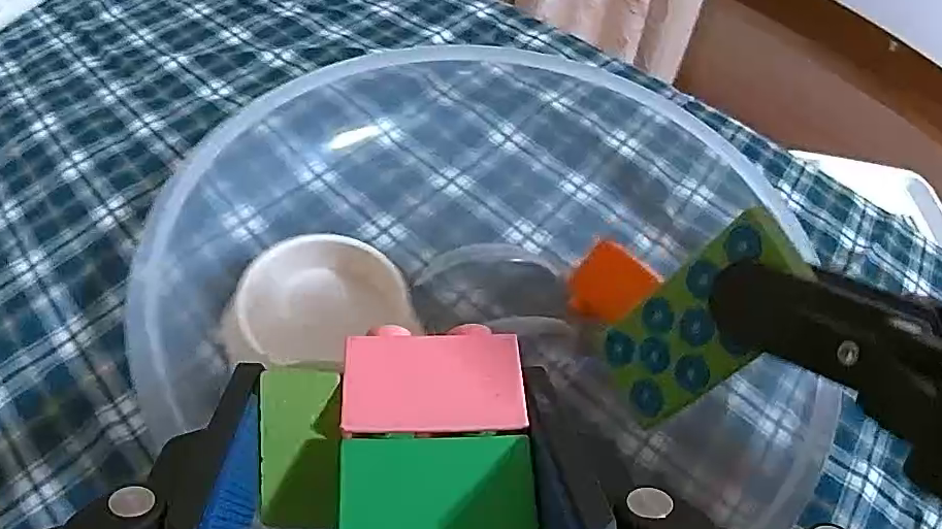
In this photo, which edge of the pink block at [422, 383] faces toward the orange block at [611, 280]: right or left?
Right.

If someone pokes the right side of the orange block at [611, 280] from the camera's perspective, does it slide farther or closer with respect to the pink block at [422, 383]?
Closer.

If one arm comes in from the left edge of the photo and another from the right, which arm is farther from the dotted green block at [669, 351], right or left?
Left.

